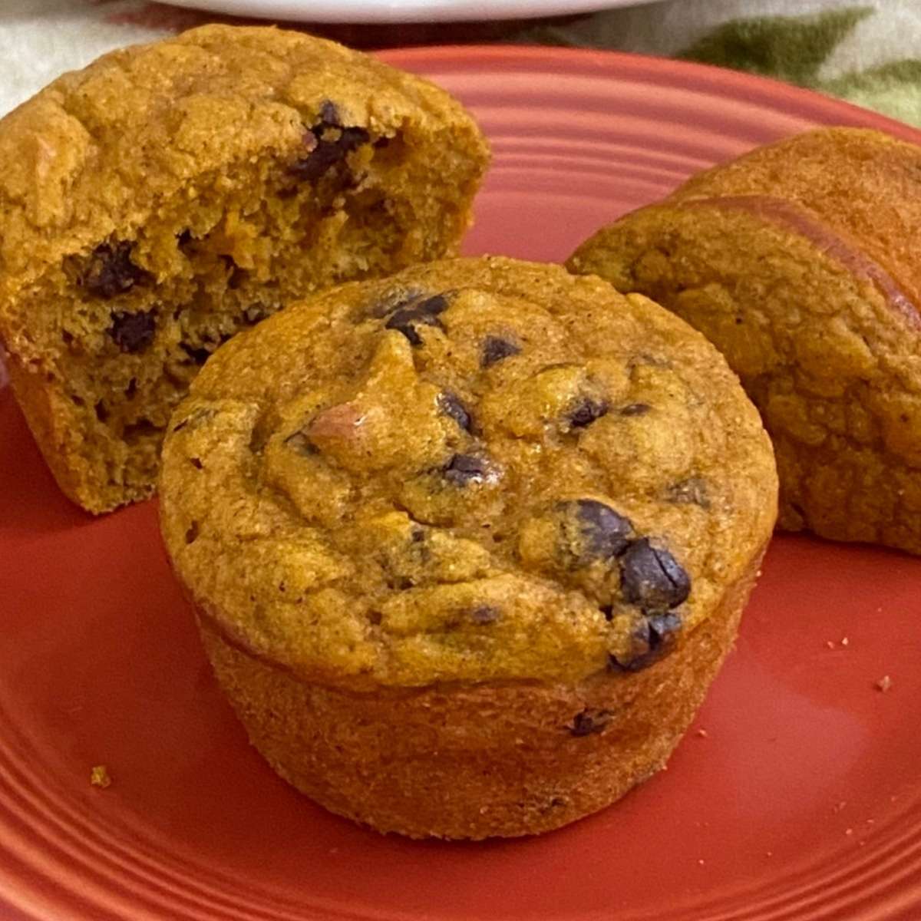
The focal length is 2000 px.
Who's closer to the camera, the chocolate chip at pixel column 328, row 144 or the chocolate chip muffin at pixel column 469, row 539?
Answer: the chocolate chip muffin
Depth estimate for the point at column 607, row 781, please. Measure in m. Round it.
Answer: roughly 0.23 m
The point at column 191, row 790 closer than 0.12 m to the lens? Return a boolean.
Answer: false
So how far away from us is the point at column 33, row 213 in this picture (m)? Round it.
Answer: roughly 0.25 m
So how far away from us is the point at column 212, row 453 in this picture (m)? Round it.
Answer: roughly 0.23 m
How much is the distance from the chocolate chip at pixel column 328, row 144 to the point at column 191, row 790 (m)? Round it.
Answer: roughly 0.09 m
